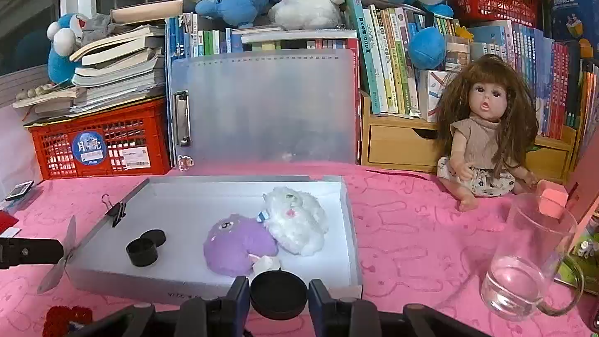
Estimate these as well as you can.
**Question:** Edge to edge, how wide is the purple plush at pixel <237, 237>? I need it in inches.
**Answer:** 2.7 in

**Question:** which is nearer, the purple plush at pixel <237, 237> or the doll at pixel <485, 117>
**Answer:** the purple plush

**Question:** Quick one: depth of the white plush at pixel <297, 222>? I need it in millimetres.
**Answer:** 298 mm

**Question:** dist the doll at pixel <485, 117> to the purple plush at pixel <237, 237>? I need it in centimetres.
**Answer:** 41.1 cm

